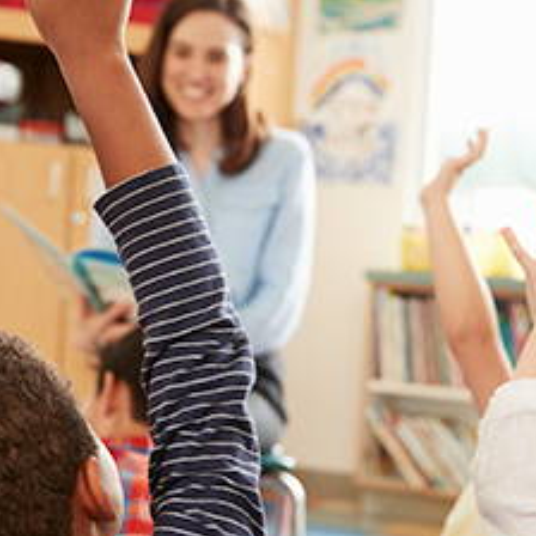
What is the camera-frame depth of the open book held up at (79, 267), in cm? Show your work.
Edges: (9, 206), (105, 309)
Real span parallel to the image plane ≈ 22.2 cm
Span in pixels = sqrt((105 - 9)^2 + (309 - 206)^2) = 141 px
Focal length ≈ 1320 px
Depth = focal length * real span / span in pixels = 1320 * 22.2 / 141 = 207.8 cm
